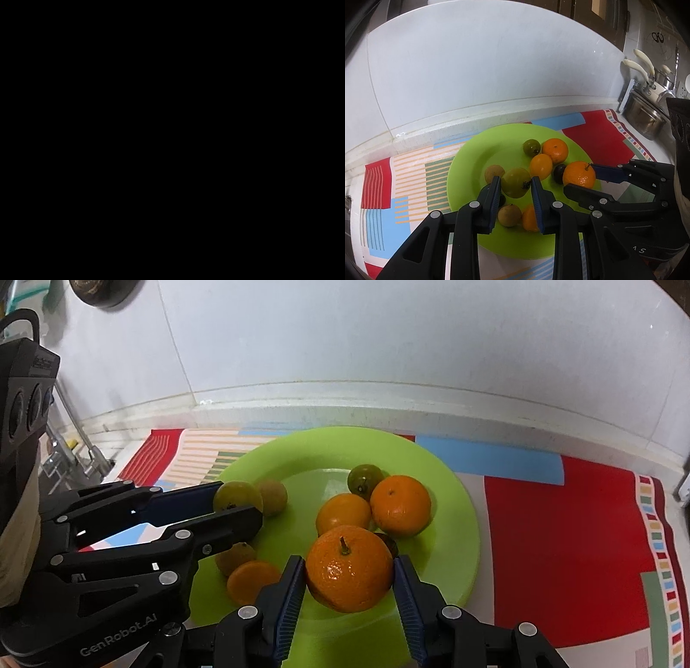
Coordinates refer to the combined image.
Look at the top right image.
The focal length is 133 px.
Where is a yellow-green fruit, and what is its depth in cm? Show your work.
Position in the image: (515, 183)
Edge pixels: (501, 182), (530, 182)
Span in pixels = 530 - 501 = 29 px
Actual span ≈ 2.5 cm
Depth = focal length · actual span / span in pixels = 133 · 2.5 / 29 = 11.5 cm
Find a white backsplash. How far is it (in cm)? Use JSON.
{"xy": [485, 65], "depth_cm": 17.1}
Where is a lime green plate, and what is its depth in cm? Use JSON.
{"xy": [474, 155], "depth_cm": 19.2}
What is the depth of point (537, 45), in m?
0.175
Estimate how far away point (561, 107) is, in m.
0.282
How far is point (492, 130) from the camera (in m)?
0.227
